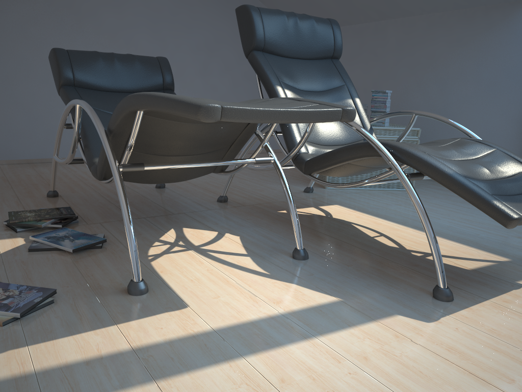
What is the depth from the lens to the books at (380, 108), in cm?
379.4
